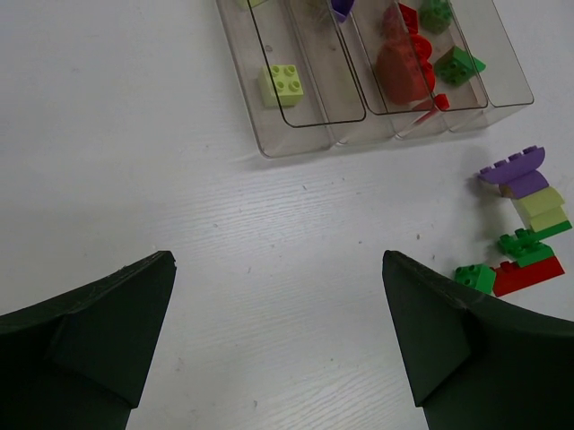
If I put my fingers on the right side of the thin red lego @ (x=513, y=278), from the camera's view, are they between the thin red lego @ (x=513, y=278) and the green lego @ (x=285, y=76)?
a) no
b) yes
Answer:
a
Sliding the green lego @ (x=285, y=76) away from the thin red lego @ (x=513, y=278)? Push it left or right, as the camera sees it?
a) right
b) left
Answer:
b
